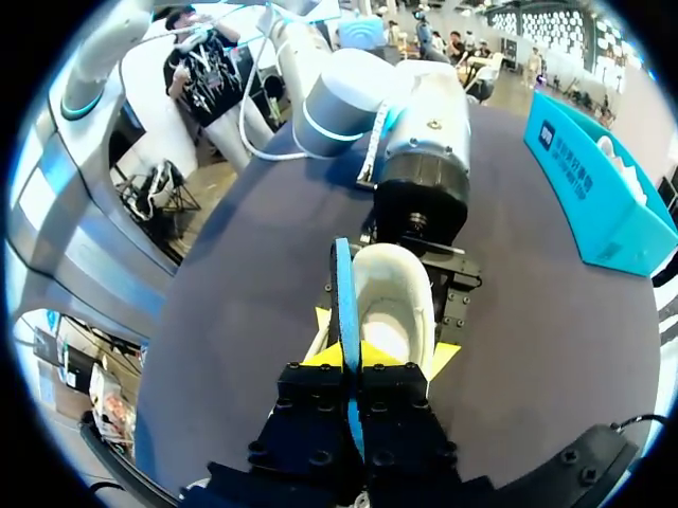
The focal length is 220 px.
The scene depth at the surface at 196,214 is 1.700 m.
The camera is separated from the thin blue insole @ 344,307 by 0.103 m.
From the viewpoint of this photo, the surface at 531,253 is 0.225 m away.
